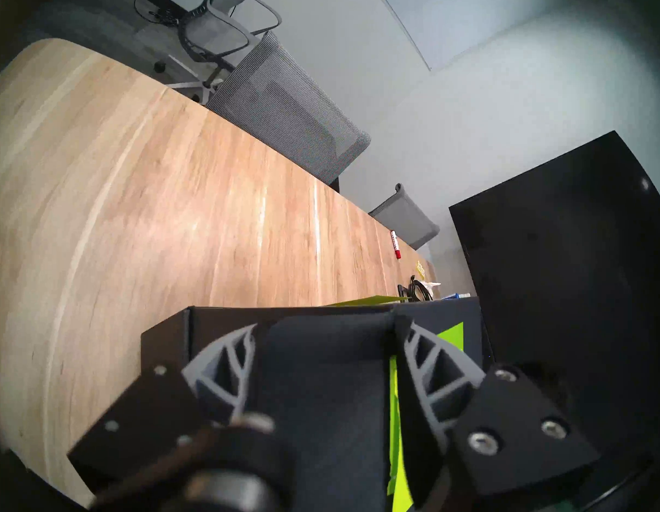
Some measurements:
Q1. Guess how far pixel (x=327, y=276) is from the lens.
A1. Around 0.69 m.

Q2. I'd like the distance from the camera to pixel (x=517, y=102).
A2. Around 1.46 m.

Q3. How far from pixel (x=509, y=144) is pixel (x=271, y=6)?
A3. Around 1.86 m.

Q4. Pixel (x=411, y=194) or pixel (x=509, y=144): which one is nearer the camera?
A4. Pixel (x=509, y=144).

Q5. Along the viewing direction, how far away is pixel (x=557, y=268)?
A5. Around 0.97 m.

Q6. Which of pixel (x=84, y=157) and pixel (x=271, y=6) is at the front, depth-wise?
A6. Pixel (x=84, y=157).

